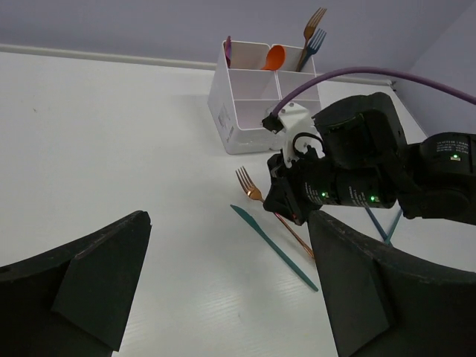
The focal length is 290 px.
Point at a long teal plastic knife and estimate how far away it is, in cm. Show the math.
Location: (239, 210)
Opposite edges: (236, 206), (317, 290)
Size in pixels = √((317 - 236)² + (290 - 206)²) = 117 px
True size ≈ 18.3 cm
Depth = focal length × true size / size in pixels = 290 × 18.3 / 117 = 45.4 cm
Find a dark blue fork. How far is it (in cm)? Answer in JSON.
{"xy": [316, 41], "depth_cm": 55.8}
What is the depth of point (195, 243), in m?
0.426
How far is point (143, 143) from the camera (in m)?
0.490
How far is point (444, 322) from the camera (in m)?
0.056
